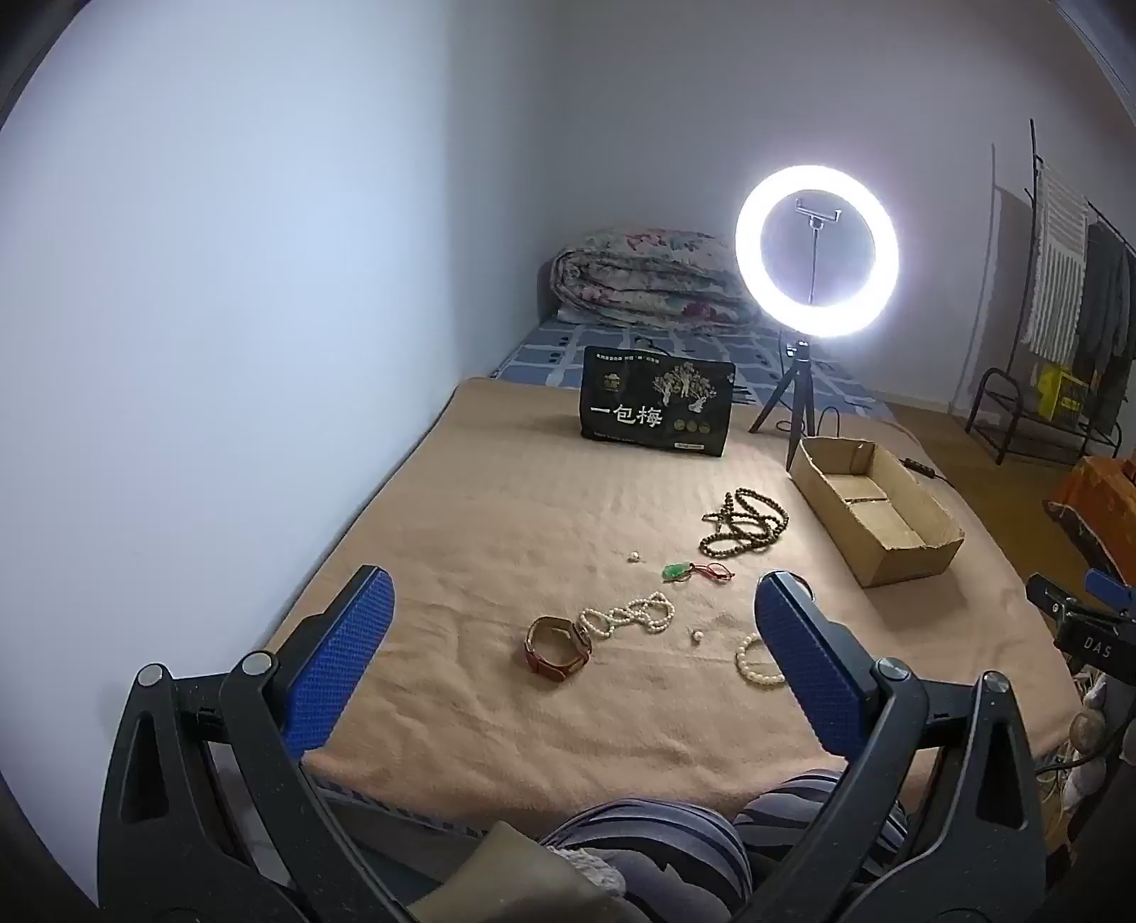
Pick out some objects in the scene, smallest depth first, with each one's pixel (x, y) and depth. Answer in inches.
brown leather wristwatch: [581, 641]; 14.7 in
white pearl necklace: [594, 623]; 15.8 in
cardboard box: [887, 527]; 19.6 in
dark bead necklace: [740, 528]; 20.0 in
ring light: [851, 315]; 21.7 in
black package bag: [652, 399]; 26.3 in

